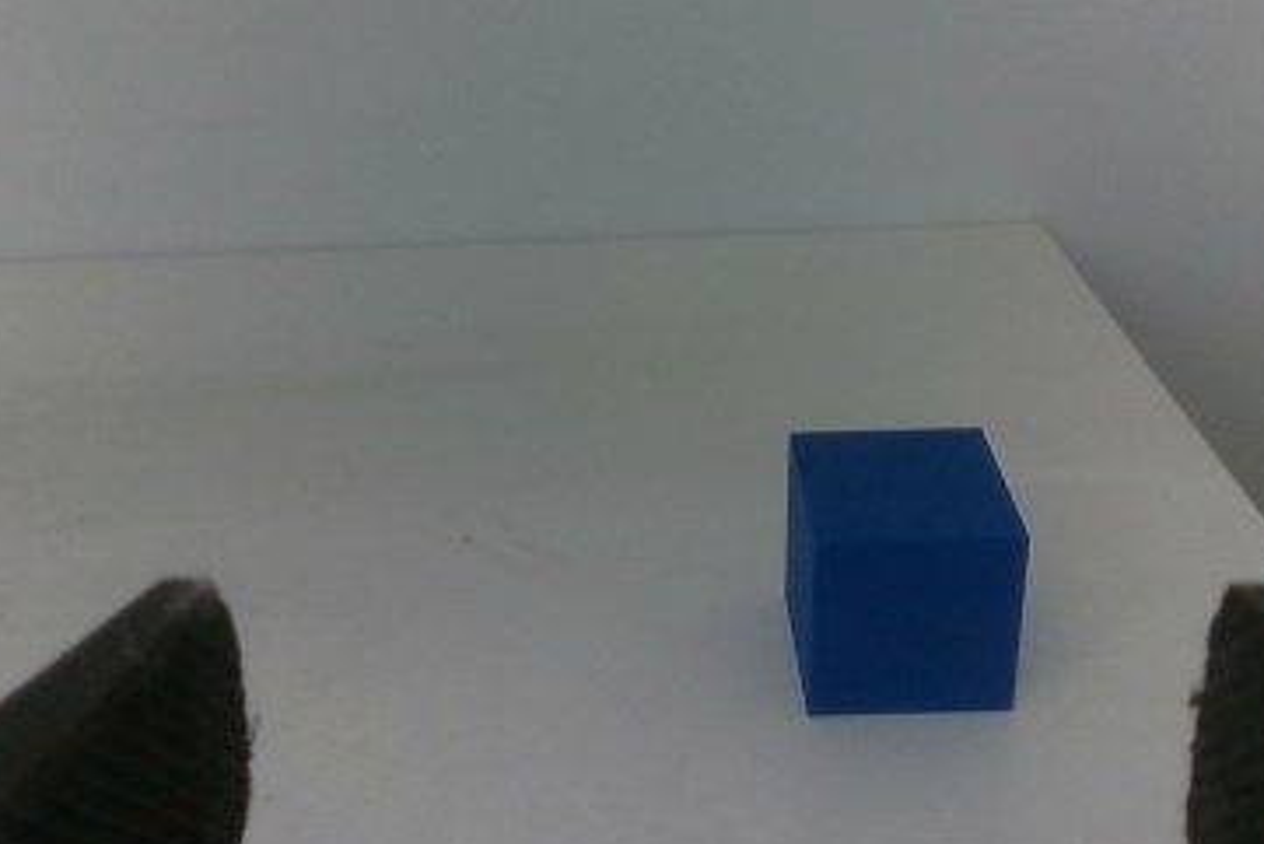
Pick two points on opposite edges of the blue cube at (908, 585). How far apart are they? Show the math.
Real span ≈ 6.8 cm
Opposite edges: (904, 433), (912, 713)
Span in the image = √((912 − 904)² + (713 − 433)²) = 280 px
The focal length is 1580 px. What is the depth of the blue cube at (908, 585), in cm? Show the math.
Depth = focal length × real span ÷ span in the image = 1580 × 6.8 ÷ 280 = 38.4 cm
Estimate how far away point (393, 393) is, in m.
0.54
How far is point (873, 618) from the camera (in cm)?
36.8
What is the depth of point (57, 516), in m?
0.47
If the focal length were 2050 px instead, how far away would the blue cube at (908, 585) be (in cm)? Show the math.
Depth = focal length × real span ÷ span in the image = 2050 × 6.8 ÷ 280 = 49.8 cm
